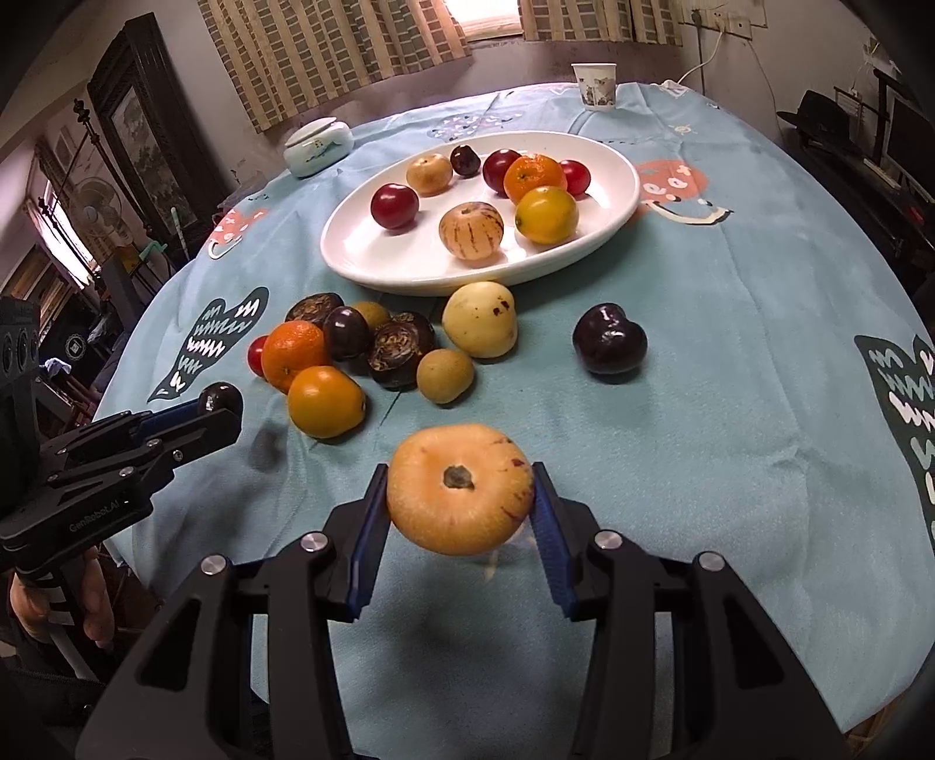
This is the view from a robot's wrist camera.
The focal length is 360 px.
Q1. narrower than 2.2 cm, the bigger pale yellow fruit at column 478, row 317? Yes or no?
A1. no

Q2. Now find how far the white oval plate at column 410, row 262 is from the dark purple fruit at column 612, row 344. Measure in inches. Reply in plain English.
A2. The vector from the dark purple fruit at column 612, row 344 to the white oval plate at column 410, row 262 has a length of 6.3 in.

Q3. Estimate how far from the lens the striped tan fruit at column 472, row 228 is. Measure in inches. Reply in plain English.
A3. In this image, the depth of the striped tan fruit at column 472, row 228 is roughly 8.0 in.

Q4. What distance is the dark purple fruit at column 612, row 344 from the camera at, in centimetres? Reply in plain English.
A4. The depth of the dark purple fruit at column 612, row 344 is 14.8 cm.

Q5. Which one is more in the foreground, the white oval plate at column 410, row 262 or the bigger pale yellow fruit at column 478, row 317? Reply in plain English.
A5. The nearer to the camera, of the white oval plate at column 410, row 262 and the bigger pale yellow fruit at column 478, row 317, is the bigger pale yellow fruit.

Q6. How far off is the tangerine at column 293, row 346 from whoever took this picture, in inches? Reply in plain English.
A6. The distance from the camera to the tangerine at column 293, row 346 is 7.3 in.

